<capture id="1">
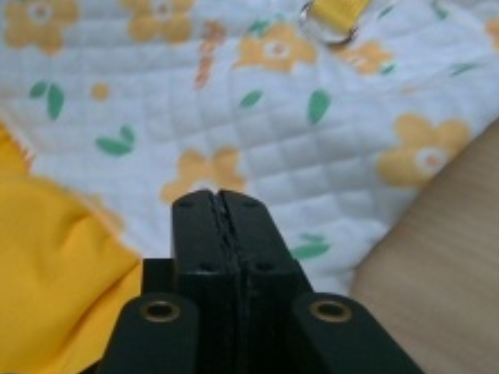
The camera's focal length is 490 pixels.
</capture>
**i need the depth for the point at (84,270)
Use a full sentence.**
The z-distance from the camera to the point at (84,270) is 6.0 in.

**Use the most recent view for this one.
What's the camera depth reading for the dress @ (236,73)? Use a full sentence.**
The distance from the camera to the dress @ (236,73) is 7.5 in.

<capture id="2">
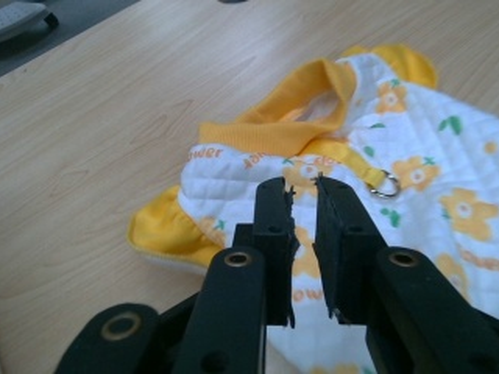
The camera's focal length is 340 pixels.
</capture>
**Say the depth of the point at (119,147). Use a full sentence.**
The camera is separated from the point at (119,147) by 10.6 in.

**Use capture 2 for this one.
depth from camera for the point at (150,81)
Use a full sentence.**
From where the picture was taken, the point at (150,81) is about 12.1 in away.

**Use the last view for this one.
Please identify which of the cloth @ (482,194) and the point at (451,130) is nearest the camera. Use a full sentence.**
Looking at the cloth @ (482,194) and the point at (451,130), what sits nearer the lens is the cloth @ (482,194).

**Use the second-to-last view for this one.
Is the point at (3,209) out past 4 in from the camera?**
yes

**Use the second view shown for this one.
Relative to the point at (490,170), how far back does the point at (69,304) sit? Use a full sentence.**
The camera's distance to the point at (69,304) is greater than its distance to the point at (490,170) by 1.2 in.

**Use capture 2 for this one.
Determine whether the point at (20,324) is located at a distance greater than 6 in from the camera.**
yes

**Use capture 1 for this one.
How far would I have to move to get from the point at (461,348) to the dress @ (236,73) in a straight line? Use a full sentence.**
The real-world distance between the point at (461,348) and the dress @ (236,73) is approximately 4.6 in.

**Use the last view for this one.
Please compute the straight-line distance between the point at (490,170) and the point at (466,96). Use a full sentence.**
The point at (490,170) and the point at (466,96) sit about 3.5 in from each other.

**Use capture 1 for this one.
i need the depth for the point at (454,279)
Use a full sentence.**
The z-distance from the camera to the point at (454,279) is 6.4 in.

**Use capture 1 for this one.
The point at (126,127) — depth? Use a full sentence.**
The z-distance from the camera to the point at (126,127) is 7.5 in.

